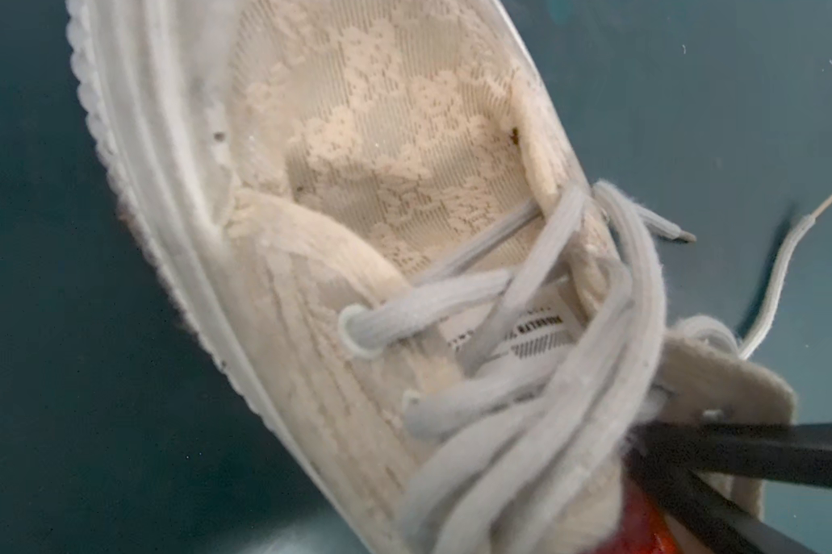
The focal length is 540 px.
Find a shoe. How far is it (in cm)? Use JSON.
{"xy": [373, 221], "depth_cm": 11.7}
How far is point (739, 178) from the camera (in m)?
0.229
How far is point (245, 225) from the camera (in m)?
0.094
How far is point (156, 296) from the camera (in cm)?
11.9
